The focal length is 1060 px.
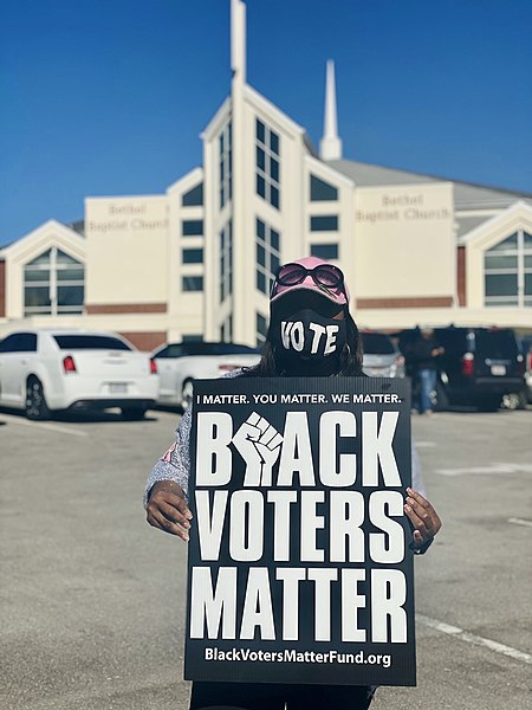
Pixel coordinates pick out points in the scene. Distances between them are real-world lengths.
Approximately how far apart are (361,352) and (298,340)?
0.91 ft

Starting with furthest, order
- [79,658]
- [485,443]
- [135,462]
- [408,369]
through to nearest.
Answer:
[408,369] → [485,443] → [135,462] → [79,658]

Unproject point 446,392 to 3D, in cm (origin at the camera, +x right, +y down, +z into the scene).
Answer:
(366, 76, 2161)

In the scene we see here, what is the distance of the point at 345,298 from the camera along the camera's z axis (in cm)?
314

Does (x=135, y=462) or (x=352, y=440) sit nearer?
(x=352, y=440)

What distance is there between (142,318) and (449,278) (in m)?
14.7

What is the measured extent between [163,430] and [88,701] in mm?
12146

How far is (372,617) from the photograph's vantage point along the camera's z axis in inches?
106

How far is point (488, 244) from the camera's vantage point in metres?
51.2

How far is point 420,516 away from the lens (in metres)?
2.76

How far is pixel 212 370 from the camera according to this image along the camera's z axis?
757 inches

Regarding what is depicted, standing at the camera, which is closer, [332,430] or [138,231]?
[332,430]

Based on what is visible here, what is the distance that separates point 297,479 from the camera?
2.75 m

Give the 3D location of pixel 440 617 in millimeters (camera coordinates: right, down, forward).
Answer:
(959, 1440, 5855)

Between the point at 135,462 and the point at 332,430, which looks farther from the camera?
the point at 135,462

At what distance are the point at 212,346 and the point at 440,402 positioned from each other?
4904 millimetres

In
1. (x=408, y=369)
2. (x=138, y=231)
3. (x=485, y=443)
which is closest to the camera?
(x=485, y=443)

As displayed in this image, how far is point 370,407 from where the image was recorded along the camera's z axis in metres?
2.76

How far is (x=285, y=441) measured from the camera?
276cm

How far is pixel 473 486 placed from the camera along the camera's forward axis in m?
11.0

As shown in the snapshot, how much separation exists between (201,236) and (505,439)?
3598cm

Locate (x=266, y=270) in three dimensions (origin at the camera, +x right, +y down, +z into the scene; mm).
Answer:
(27, -3816, 48062)

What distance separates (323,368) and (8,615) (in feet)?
11.2
